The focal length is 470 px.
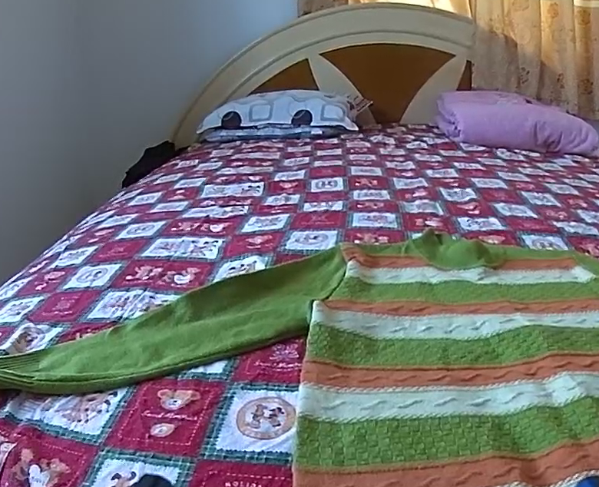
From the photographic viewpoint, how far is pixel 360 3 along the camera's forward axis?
1832mm

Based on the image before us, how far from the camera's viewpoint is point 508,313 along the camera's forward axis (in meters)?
0.483

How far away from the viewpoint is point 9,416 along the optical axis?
15.14 inches

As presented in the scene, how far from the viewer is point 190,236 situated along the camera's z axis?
0.812 meters

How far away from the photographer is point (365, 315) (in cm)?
49.6

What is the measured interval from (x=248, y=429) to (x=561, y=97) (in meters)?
2.011

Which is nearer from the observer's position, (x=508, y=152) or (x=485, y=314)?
(x=485, y=314)

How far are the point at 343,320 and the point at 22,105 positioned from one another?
1.784m

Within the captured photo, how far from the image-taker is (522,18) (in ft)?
5.604

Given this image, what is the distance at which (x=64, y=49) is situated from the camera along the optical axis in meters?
1.872

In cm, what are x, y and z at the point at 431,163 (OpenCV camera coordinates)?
(35.1, -22.7, 125.0)

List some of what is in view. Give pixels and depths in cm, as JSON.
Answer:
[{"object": "red checked bedspread", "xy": [200, 265], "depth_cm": 69.4}]

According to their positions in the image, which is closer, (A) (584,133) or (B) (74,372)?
(B) (74,372)

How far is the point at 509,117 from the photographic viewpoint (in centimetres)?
147.4

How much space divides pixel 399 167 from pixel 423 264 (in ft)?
2.085

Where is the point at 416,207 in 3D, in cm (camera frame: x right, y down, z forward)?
(21.9, -7.1, 87.6)

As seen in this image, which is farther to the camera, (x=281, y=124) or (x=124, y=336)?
(x=281, y=124)

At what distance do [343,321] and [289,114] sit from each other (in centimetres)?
135.5
